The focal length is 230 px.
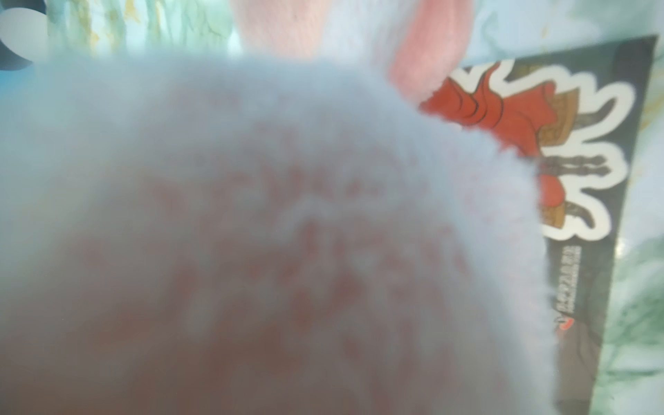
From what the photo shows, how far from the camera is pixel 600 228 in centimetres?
8.9

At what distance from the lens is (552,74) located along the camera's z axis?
8.7 centimetres

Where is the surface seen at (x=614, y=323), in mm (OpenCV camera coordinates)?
(109, 44, 92)

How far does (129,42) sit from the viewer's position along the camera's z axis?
0.190 m

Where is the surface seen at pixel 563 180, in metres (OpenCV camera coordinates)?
(0.087, -0.009, 0.091)

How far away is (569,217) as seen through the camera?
93 mm

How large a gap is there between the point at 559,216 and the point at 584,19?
6.6cm

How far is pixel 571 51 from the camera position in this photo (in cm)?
8.3

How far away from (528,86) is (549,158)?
2.7 cm

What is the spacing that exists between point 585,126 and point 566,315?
0.072 meters

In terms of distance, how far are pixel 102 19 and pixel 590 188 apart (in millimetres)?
349

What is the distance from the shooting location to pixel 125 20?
188 millimetres

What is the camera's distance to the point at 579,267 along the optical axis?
0.308 ft

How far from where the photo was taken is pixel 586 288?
94 mm

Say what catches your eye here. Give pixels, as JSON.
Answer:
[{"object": "fuzzy pink cloth", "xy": [251, 215]}]
